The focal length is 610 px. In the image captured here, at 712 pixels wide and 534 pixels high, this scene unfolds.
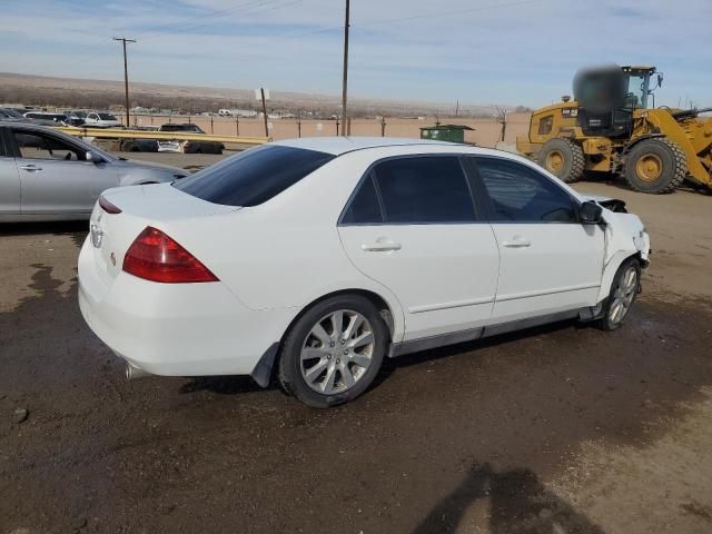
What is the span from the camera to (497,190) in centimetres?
430

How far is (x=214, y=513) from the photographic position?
270 centimetres

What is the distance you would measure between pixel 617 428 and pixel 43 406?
3384 mm

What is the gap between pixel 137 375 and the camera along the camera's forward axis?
10.7ft

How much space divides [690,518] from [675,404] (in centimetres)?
134

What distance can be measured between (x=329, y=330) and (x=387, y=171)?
1051mm

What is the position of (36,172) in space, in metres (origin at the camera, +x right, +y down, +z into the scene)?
(-4.00, -1.17, 7.62)

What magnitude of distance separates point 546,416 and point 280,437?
1640 millimetres

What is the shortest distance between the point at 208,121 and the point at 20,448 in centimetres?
5487

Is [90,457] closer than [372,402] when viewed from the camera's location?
Yes

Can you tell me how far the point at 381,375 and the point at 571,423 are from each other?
1250 millimetres

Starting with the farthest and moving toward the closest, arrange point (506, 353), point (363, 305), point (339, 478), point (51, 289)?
point (51, 289) > point (506, 353) > point (363, 305) > point (339, 478)

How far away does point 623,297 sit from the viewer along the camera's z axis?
17.6 feet

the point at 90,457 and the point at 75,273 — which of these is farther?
the point at 75,273

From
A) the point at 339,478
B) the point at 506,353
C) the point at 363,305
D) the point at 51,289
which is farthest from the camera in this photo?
the point at 51,289

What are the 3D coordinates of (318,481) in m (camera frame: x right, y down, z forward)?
(-0.18, 1.05, 2.98)

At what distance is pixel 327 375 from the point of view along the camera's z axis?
11.8ft

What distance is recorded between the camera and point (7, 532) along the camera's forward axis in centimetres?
251

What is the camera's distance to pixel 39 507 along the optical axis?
8.73 ft

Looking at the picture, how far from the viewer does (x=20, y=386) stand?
12.3 feet

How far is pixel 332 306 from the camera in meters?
3.46

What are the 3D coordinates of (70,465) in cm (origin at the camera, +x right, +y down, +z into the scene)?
(-139, 97, 297)

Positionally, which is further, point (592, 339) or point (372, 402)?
point (592, 339)
